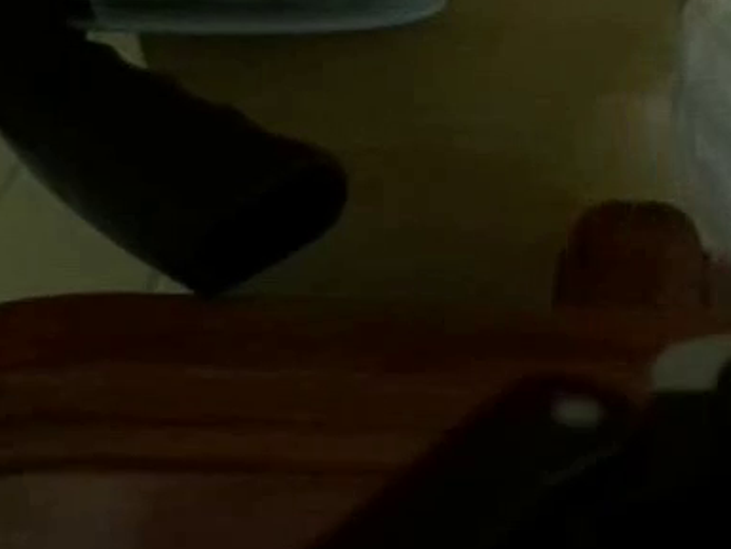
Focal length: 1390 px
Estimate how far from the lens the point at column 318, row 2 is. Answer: The photo places the point at column 318, row 2 at a depth of 38.2 cm.
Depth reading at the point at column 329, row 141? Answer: In this image, the depth of the point at column 329, row 141 is roughly 42.4 cm.
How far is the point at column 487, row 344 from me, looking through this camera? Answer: Measured from the camera, the point at column 487, row 344 is 28.5 cm away.
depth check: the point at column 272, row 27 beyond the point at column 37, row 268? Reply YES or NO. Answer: NO
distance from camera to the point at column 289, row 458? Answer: The distance between the lens and the point at column 289, row 458 is 28.8 cm.
